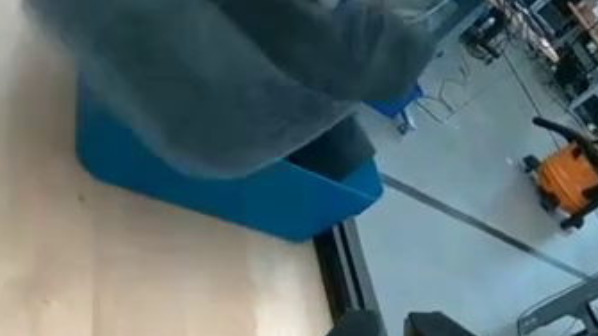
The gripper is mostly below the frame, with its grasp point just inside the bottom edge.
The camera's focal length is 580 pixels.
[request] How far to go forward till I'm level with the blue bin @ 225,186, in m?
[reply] 0.225 m
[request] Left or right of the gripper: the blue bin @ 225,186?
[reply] left
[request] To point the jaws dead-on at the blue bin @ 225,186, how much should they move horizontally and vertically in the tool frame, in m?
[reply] left by 0.074 m / down by 0.040 m
